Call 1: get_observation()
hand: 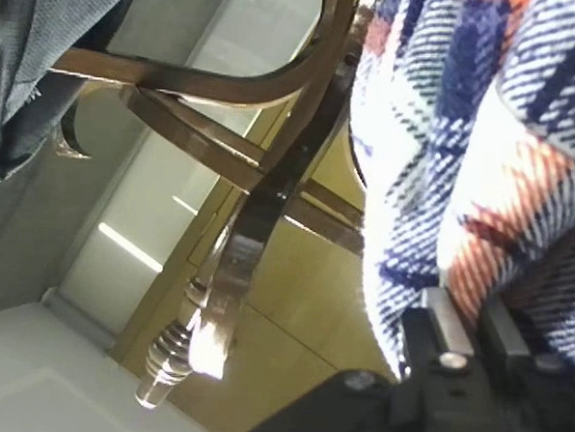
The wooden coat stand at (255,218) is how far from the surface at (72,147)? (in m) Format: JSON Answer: {"result_m": 0.40}
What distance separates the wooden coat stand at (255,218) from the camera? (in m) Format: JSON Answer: {"result_m": 0.30}
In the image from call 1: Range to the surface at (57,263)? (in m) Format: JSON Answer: {"result_m": 2.70}
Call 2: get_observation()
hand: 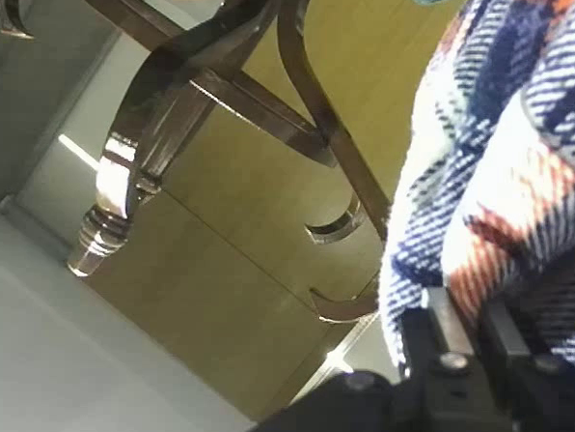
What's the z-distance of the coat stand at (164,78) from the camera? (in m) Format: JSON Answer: {"result_m": 0.35}
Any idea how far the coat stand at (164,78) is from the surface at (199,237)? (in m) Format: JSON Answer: {"result_m": 2.26}
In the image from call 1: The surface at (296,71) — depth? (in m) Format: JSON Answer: {"result_m": 0.51}
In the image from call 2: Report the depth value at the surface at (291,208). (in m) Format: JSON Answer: {"result_m": 2.50}
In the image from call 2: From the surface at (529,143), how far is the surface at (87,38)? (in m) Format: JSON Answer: {"result_m": 2.67}
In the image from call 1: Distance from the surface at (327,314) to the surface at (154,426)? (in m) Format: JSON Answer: {"result_m": 0.75}
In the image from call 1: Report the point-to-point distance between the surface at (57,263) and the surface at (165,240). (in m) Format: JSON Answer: {"result_m": 0.44}
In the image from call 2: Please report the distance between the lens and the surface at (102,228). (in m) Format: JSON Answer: {"result_m": 0.60}
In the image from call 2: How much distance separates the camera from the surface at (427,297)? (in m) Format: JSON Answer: {"result_m": 0.15}
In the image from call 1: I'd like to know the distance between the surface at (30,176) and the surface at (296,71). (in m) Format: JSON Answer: {"result_m": 1.94}
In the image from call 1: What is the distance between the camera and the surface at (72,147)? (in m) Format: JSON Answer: {"result_m": 0.65}
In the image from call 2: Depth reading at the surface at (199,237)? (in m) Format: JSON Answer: {"result_m": 2.58}
